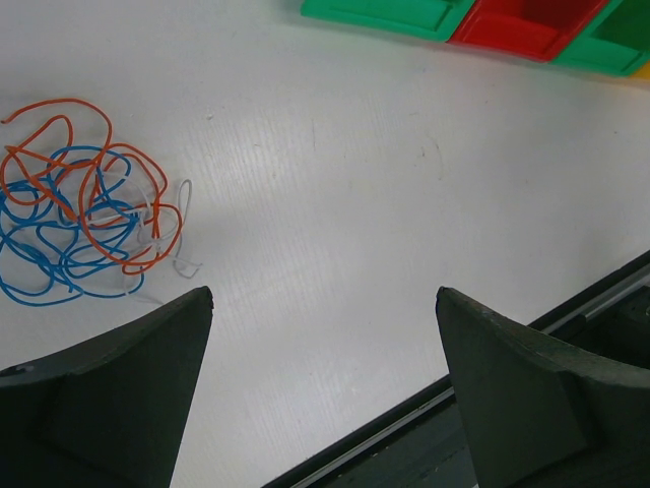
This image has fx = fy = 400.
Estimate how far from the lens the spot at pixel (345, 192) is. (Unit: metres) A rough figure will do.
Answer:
0.33 metres.
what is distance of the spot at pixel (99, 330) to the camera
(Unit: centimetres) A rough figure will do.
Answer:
26 centimetres.
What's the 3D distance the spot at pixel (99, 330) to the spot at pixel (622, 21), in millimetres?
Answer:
548 millimetres.
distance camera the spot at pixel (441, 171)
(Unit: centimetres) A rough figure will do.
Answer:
36 centimetres.
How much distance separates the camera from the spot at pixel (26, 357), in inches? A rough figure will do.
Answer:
10 inches.
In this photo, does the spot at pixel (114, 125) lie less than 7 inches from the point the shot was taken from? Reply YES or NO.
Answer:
NO.
